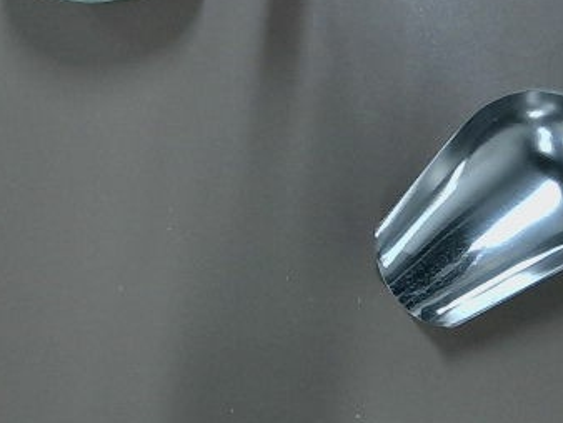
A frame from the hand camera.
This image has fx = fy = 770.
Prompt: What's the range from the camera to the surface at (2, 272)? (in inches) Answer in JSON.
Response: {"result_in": 18.8}

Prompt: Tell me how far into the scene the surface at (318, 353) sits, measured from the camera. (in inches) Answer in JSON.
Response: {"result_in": 17.2}

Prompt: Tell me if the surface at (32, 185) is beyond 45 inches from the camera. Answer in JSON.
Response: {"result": false}

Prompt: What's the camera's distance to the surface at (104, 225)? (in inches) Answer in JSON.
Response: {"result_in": 18.7}

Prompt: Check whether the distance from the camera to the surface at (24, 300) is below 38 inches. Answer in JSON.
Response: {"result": true}

